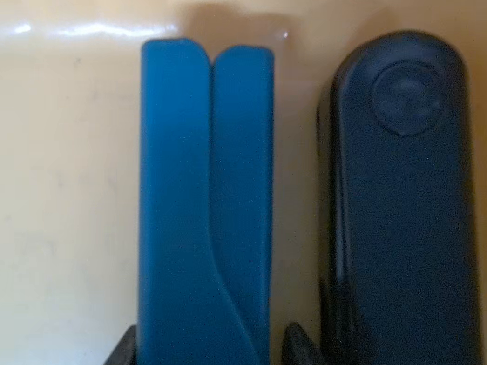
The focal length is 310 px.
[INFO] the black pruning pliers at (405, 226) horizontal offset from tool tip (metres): 0.04 to the right
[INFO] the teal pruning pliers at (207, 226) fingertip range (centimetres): 4
